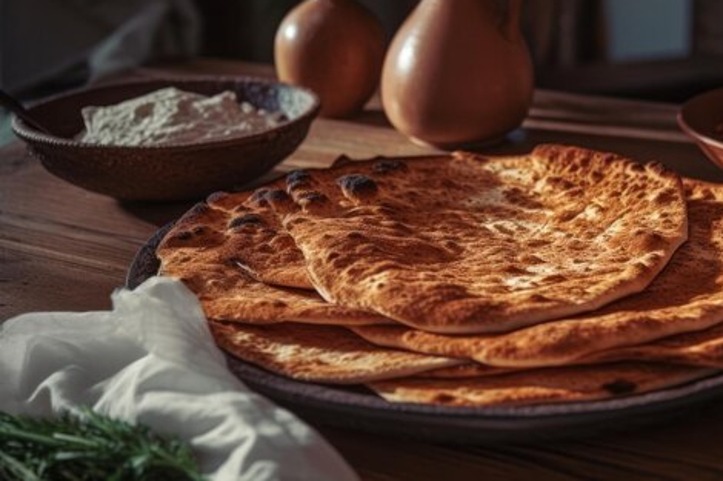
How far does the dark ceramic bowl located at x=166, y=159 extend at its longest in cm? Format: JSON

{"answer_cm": 17.7}

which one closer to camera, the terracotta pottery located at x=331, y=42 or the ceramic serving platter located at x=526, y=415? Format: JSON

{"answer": "ceramic serving platter"}

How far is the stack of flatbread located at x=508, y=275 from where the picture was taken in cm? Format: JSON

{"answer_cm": 101.1}

